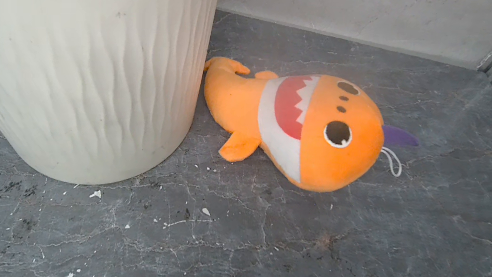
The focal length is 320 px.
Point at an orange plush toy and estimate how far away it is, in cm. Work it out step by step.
Pixel: (307, 126)
Endpoints: (297, 185), (316, 75)
Apparent span = sqrt((316 - 297)^2 + (185 - 75)^2) = 112 px
Actual span ≈ 10.3 cm
Depth = focal length * actual span / apparent span = 320 * 10.3 / 112 = 29.4 cm
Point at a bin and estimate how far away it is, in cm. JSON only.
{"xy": [67, 28], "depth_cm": 17.4}
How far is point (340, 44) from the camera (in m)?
0.516
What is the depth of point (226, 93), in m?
0.349
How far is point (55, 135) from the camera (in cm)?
25.0
